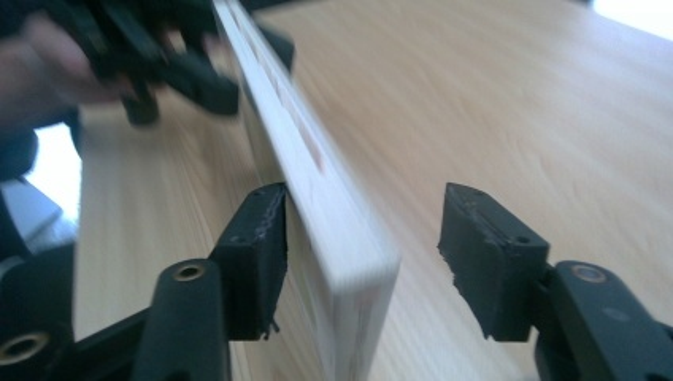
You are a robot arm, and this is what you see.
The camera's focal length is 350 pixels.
distance from camera to point 603,364: 4.7 cm
measured depth of point 383,191: 25.4 cm
camera depth of the book at 316,191: 9.8 cm
shallower of point 64,275 and point 553,318: point 553,318
depth at point 259,307: 7.2 cm
camera depth of point 59,75: 23.4 cm
point 353,253 depth value: 8.6 cm
